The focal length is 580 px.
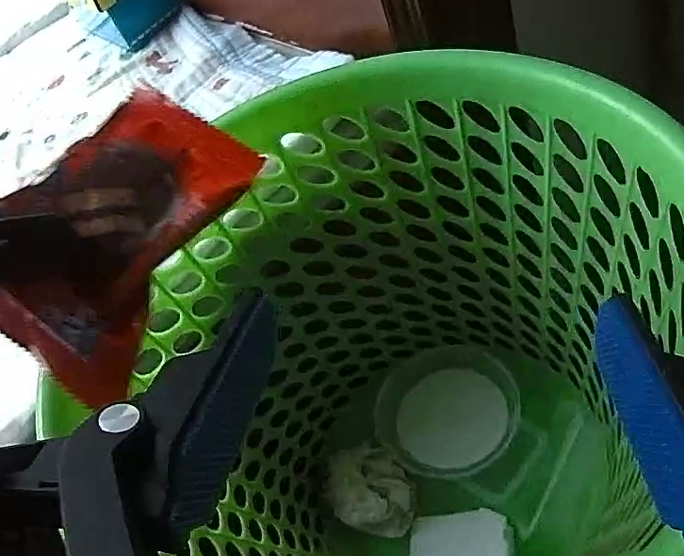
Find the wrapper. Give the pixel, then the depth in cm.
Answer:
(139,204), 16.7 cm

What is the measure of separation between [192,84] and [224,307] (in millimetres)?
197

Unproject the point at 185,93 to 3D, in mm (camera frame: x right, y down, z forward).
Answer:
(-120, -131, 408)

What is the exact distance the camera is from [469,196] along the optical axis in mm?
304

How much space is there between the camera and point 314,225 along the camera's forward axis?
323 mm

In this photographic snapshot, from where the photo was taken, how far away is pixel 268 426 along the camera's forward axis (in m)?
0.342

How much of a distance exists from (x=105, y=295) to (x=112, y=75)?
1.361 ft

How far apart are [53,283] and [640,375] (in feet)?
0.501

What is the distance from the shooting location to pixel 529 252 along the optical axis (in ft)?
1.024

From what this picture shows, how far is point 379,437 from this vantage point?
38.6 cm

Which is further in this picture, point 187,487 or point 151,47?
point 151,47

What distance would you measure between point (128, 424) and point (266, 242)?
0.237m

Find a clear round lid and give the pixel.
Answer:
(448,415)

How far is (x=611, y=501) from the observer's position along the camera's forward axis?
29.7 centimetres

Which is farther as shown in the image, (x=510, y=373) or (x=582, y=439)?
(x=510, y=373)

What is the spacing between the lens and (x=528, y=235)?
0.302 metres

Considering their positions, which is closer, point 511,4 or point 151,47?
point 511,4

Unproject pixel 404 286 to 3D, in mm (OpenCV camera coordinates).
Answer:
(40, 6, 370)

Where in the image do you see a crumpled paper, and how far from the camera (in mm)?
(369, 492), 356 mm

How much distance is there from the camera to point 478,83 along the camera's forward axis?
25.1 centimetres
